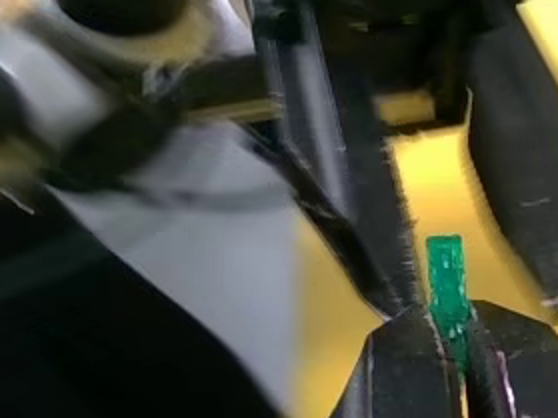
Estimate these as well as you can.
what is distance of the green fuse @ (447,287) to the camera
(Unit: meters) 0.094 metres.
Estimate the real-world distance between the green fuse @ (447,287) and the spot at (481,325). (Unit: meters) 0.010 metres.
The spot at (481,325) or the spot at (459,19), farther from camera? The spot at (459,19).
